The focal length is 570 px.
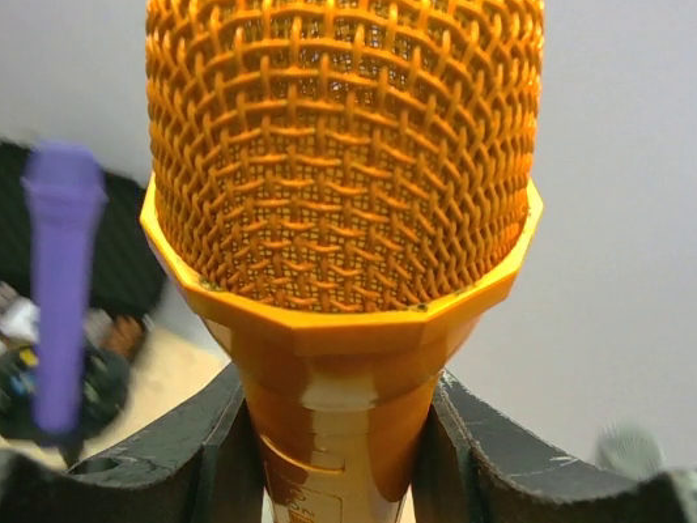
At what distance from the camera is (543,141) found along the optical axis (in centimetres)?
64.5

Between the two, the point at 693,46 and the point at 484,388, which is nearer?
the point at 693,46

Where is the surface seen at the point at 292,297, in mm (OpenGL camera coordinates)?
(-7, -4, -67)

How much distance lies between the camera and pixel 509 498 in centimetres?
5.9

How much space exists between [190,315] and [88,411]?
1.642 feet

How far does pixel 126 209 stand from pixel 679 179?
727 millimetres

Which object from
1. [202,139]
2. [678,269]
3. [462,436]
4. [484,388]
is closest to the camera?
[202,139]

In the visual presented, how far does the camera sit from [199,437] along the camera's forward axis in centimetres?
8.4

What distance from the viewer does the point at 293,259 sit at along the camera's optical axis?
65mm

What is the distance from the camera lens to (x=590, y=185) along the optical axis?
25.28 inches

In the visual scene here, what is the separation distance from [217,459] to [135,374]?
2.642 feet

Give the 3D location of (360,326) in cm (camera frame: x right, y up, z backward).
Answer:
(0.1, -0.7, -6.4)

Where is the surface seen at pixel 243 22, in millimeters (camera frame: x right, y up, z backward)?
(-10, 24, -58)

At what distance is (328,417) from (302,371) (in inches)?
0.56

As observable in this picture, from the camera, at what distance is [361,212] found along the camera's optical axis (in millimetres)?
63

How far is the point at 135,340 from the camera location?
0.82 metres

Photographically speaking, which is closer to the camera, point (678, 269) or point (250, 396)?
point (250, 396)

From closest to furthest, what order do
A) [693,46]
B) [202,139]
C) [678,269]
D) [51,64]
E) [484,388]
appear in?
[202,139]
[693,46]
[678,269]
[484,388]
[51,64]

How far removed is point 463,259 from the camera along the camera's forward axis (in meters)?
0.07

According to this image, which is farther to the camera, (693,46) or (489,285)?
(693,46)

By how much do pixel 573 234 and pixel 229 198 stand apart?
2.185 feet

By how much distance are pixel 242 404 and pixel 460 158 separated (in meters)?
0.06

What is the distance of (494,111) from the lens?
0.06 meters
